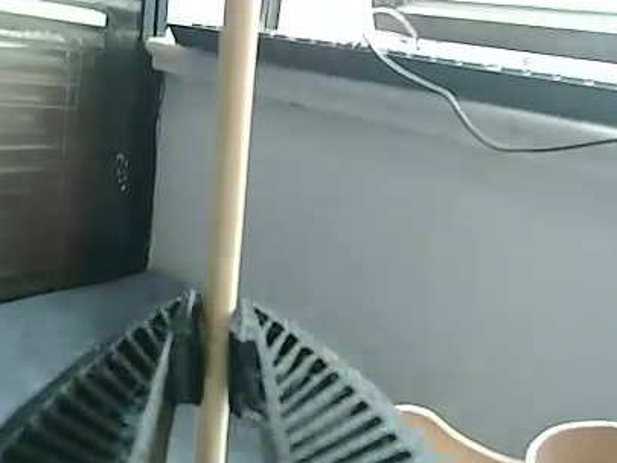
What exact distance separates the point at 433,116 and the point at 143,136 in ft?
1.360

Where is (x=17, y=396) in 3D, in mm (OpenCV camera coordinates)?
(-244, 139, 572)

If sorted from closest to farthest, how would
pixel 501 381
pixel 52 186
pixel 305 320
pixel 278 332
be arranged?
pixel 278 332
pixel 501 381
pixel 305 320
pixel 52 186

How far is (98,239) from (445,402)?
0.436 m

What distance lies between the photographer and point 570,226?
1.568 ft

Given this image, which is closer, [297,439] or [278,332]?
[297,439]

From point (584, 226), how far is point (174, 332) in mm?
412

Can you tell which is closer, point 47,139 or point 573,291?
point 573,291

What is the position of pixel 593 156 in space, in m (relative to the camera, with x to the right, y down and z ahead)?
(0.169, -0.045, 0.422)

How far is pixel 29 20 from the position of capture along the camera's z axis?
66.3 centimetres

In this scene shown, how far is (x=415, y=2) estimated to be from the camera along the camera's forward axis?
915 mm

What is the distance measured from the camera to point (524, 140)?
0.447 m

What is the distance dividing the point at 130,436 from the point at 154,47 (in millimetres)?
665

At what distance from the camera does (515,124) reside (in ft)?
1.477

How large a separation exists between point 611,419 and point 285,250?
1.003ft

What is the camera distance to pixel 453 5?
2.876ft

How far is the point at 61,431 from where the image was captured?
91 millimetres

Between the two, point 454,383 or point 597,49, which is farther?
point 597,49

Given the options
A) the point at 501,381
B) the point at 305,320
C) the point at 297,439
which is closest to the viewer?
the point at 297,439

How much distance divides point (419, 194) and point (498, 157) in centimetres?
7.4

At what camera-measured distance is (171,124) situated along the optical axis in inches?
29.97

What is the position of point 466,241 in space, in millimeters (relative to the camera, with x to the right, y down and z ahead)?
(120, 7, 533)

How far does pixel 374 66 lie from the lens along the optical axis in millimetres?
504
